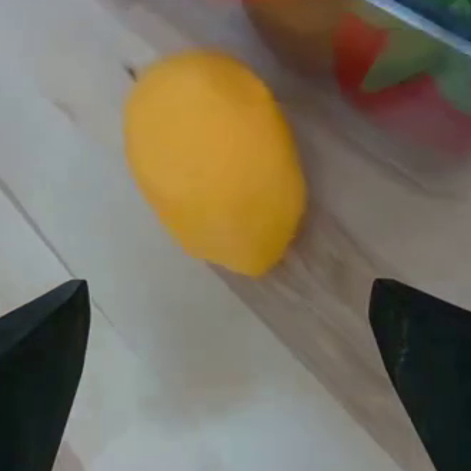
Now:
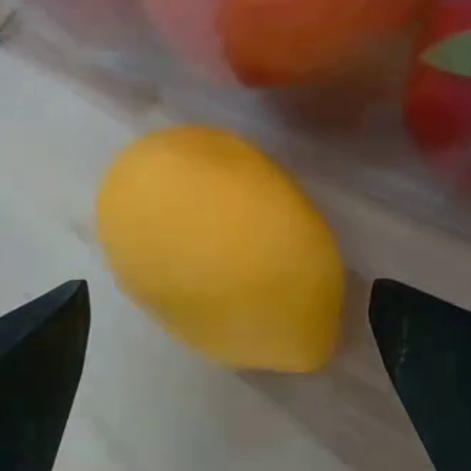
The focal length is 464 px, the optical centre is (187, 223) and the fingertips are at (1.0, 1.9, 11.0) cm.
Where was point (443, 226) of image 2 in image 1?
[365, 152]
